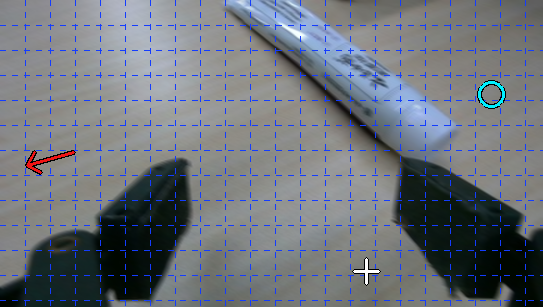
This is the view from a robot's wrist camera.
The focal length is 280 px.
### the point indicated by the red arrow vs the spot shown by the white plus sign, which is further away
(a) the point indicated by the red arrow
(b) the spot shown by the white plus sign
(a) the point indicated by the red arrow

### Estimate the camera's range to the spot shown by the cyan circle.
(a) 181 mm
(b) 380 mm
(a) 181 mm

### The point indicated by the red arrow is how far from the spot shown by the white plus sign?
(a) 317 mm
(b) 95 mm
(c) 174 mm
(c) 174 mm

